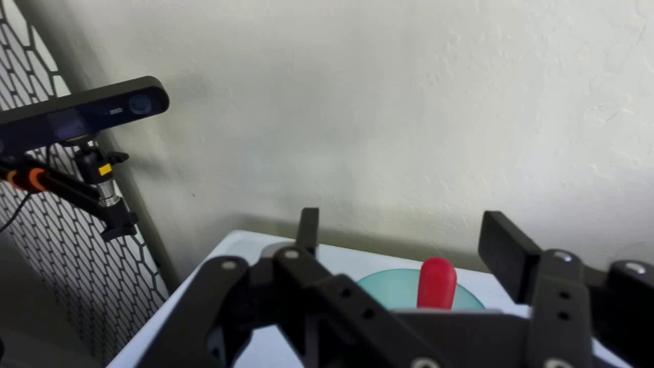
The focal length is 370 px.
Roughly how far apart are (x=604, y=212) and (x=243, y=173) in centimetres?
45.2

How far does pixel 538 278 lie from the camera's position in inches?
3.99

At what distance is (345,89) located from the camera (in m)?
0.434

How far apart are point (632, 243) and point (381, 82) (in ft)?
1.087

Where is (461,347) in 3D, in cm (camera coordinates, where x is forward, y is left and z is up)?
(8.4, -3.0, -3.6)

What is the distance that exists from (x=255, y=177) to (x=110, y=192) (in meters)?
0.202

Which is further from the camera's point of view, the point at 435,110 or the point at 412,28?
the point at 435,110

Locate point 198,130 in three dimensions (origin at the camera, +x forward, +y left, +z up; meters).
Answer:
(0.541, 0.189, 0.079)

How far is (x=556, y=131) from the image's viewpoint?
1.250ft

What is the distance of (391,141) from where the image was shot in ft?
1.472

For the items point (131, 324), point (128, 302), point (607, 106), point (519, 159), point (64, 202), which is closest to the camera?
point (607, 106)

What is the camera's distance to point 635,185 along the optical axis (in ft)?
1.260

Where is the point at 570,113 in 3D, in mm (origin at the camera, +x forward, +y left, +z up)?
(369, -236, 71)

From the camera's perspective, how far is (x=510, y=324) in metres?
0.092

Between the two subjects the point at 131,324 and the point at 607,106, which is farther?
the point at 131,324

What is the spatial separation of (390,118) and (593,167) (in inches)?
8.51

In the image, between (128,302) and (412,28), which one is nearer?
(412,28)

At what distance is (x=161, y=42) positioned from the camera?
19.16 inches

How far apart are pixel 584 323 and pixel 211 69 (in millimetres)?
485

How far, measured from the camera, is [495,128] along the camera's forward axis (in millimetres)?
400

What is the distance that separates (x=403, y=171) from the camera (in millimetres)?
465

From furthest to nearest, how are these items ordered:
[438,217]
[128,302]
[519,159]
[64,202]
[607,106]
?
[128,302] > [64,202] > [438,217] > [519,159] > [607,106]

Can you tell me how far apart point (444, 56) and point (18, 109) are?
39.6 centimetres
